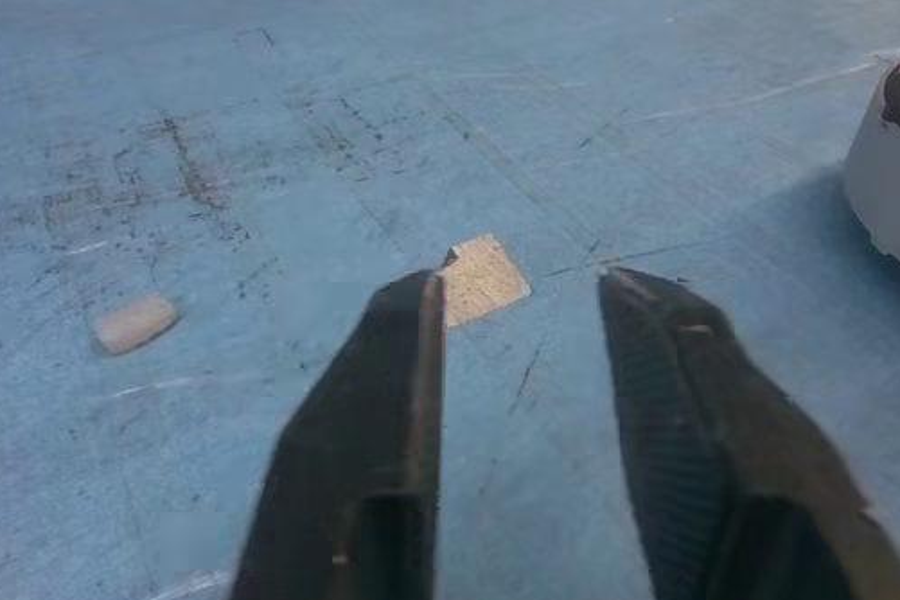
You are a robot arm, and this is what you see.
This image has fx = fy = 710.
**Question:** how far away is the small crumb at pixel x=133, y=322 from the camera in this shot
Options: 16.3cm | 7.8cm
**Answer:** 16.3cm

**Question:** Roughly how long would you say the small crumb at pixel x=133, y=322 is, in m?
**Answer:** 0.019m

